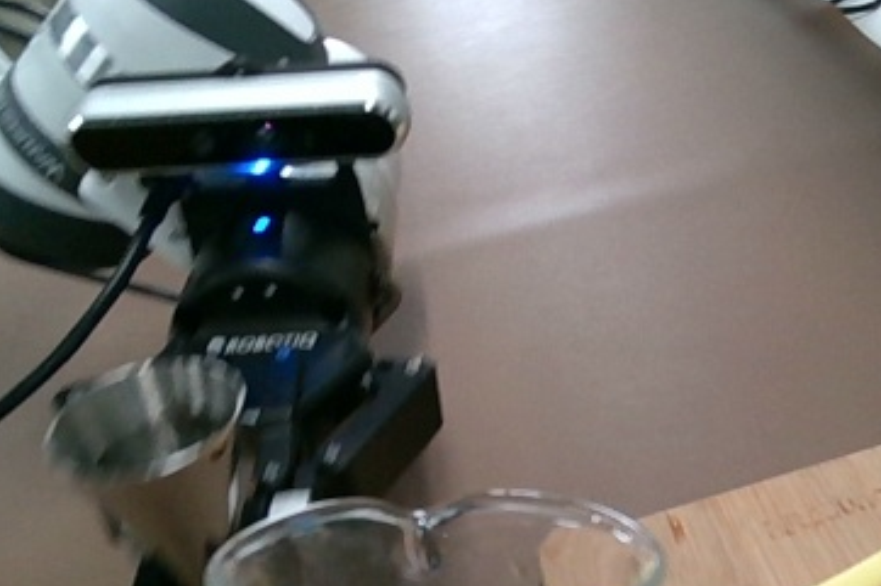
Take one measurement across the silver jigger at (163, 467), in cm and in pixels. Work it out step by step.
True size ≈ 4.7 cm
Endpoints: (112, 522), (242, 384)
Size in pixels = √((242 - 112)² + (522 - 384)²) = 190 px
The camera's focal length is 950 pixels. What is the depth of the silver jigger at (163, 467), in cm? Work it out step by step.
Depth = focal length × true size / size in pixels = 950 × 4.7 / 190 = 23.5 cm
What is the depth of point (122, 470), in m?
0.232
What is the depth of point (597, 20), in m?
0.903
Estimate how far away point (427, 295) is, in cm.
58.4
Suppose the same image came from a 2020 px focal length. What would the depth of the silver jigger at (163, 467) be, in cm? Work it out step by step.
Depth = focal length × true size / size in pixels = 2020 × 4.7 / 190 = 50.0 cm
